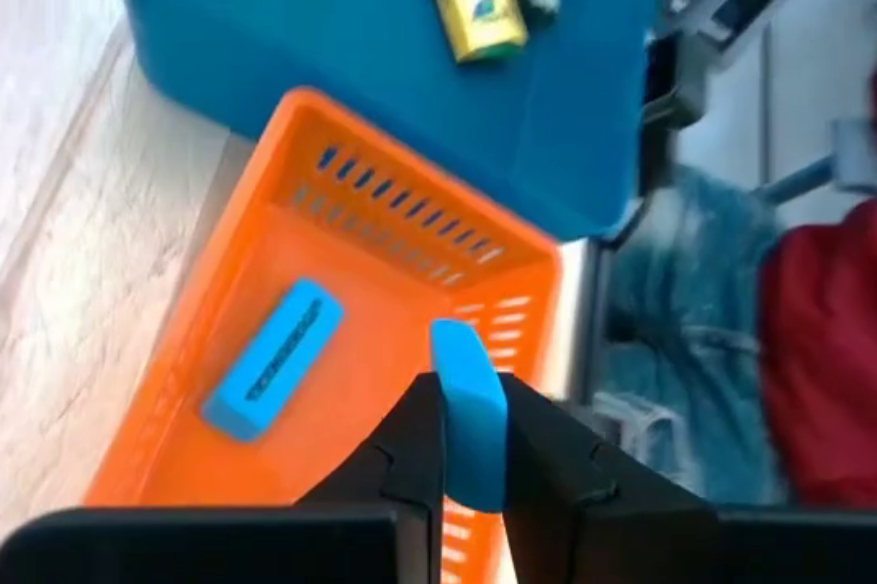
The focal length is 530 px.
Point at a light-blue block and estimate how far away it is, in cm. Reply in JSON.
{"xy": [242, 406], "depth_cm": 17.2}
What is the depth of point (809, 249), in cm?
52.8
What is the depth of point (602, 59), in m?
0.238
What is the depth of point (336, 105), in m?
0.154
